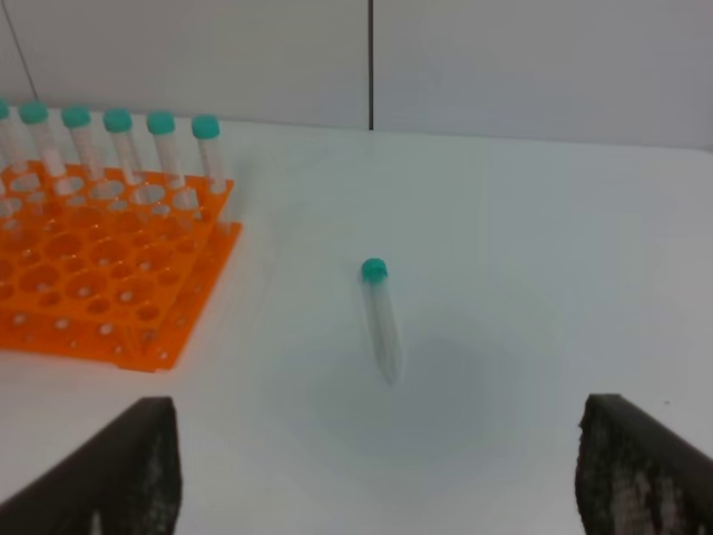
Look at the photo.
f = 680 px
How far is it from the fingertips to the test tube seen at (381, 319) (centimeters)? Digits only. 39.3
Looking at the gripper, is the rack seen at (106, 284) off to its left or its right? left
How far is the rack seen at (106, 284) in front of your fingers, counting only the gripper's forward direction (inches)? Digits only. 13.5
